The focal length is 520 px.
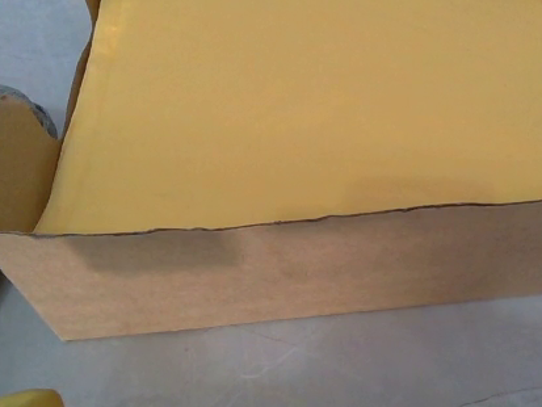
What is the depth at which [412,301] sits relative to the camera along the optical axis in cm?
15.9

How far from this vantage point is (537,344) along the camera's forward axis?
153 millimetres

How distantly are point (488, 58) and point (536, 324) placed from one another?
108 millimetres

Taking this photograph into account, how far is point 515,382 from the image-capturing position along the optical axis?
14.6 cm

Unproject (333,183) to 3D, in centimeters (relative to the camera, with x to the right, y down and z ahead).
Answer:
(2.1, -0.7, 16.7)

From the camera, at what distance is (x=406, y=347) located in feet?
0.512

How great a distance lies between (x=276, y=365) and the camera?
6.14 inches

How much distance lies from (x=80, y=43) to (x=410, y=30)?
0.168 metres

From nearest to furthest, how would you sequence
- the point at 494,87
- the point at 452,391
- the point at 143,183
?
the point at 452,391
the point at 143,183
the point at 494,87

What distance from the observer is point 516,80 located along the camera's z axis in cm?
19.4

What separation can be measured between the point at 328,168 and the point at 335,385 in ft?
0.225

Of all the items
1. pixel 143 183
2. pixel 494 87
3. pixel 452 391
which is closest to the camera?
pixel 452 391

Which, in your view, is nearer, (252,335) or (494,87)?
(252,335)

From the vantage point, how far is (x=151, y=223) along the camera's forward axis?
0.158 metres

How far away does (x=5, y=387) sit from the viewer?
0.517 feet

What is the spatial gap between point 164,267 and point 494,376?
0.334 feet

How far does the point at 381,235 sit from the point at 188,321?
68mm

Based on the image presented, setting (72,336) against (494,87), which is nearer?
(72,336)

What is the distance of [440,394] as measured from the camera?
14.6 centimetres

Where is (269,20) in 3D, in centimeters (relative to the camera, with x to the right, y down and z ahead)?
(0.0, -7.8, 22.4)

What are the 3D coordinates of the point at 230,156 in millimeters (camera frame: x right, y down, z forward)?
(-13, -16, 176)

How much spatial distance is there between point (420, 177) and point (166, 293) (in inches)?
3.43
